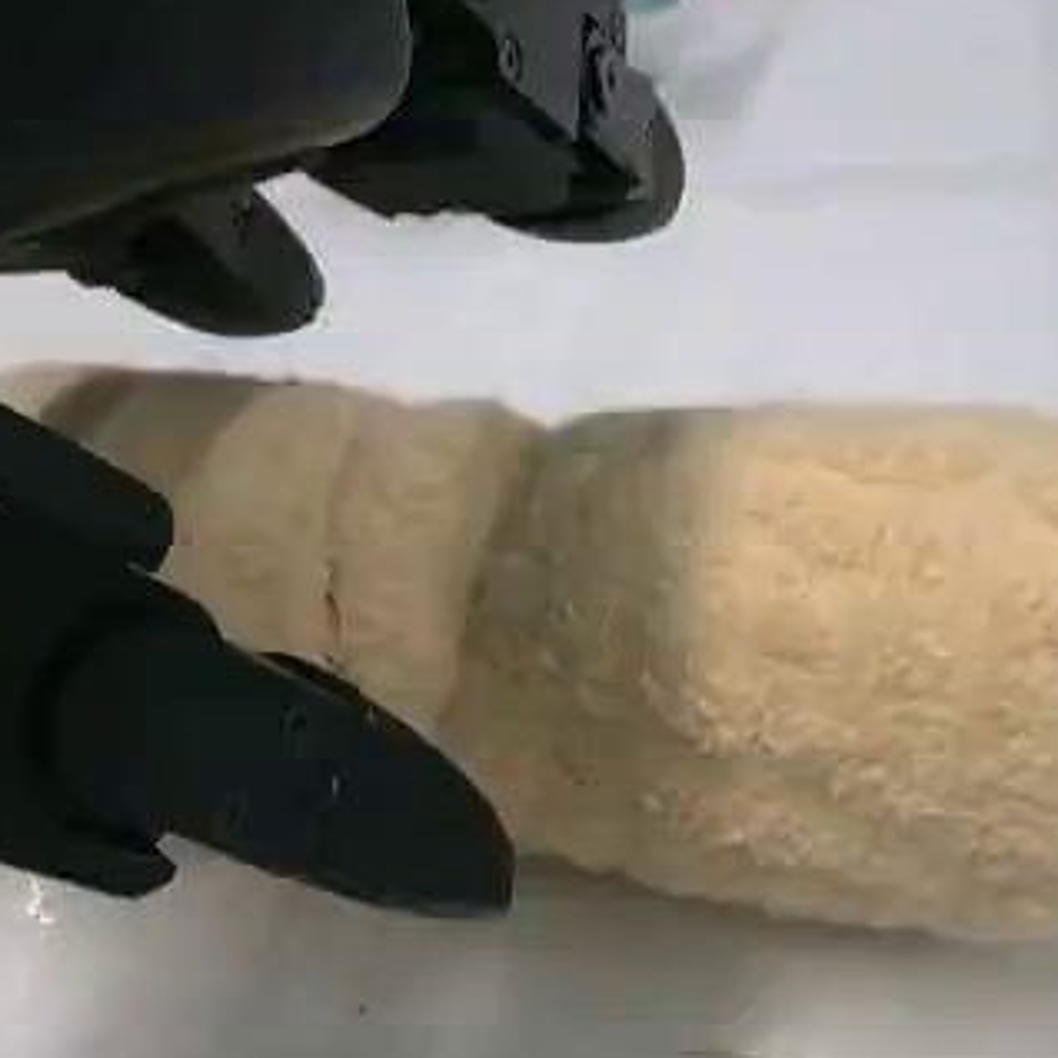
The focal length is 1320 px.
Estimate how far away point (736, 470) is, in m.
0.148
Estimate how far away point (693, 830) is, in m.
0.147
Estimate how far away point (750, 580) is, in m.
0.142
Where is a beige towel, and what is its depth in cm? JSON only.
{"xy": [793, 663], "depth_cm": 13.9}
